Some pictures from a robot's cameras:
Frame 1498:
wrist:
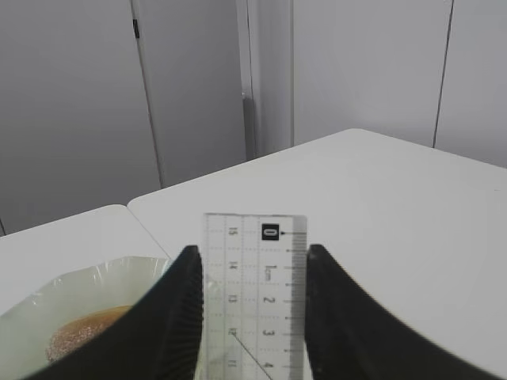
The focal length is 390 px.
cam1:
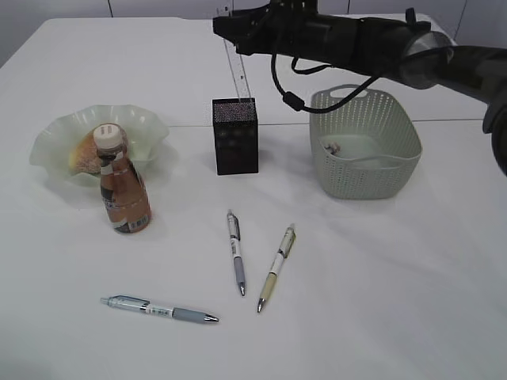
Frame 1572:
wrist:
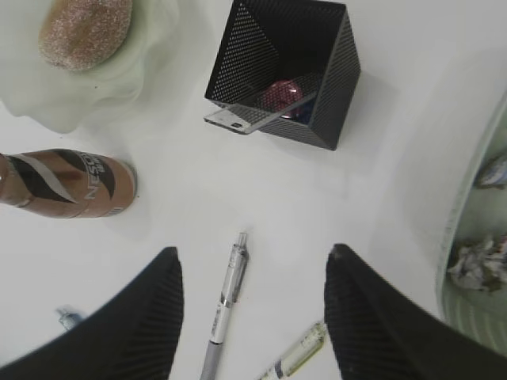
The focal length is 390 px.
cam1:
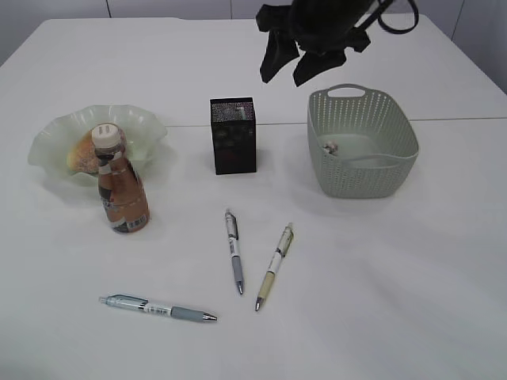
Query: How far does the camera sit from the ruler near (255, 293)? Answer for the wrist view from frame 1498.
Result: 11.8 centimetres
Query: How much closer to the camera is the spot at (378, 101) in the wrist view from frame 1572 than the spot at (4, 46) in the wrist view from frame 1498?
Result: 55.1 centimetres
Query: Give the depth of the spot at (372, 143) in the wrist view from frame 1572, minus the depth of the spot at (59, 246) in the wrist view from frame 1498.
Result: -26.6 centimetres
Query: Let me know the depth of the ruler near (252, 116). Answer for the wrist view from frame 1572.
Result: 21.4 centimetres
